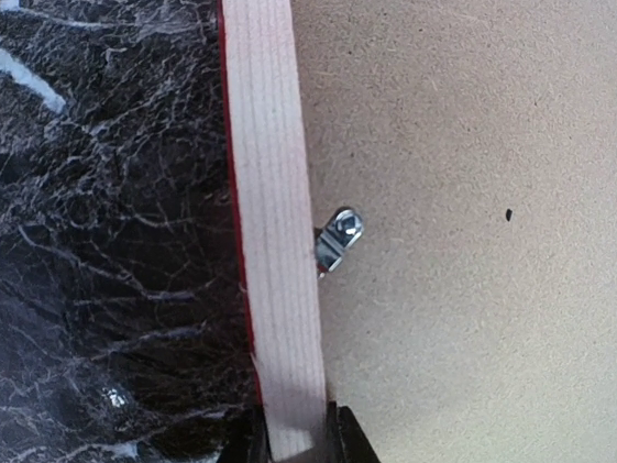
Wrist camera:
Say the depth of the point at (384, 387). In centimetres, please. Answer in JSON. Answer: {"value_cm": 10.3}
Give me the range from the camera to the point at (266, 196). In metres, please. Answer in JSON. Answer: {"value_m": 0.079}
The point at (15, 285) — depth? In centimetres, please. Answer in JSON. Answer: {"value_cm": 8.1}
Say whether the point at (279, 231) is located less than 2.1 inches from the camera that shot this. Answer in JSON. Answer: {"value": false}
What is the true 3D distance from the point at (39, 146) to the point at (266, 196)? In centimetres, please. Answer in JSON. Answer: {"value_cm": 6.3}
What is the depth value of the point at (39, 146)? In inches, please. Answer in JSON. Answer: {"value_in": 3.1}
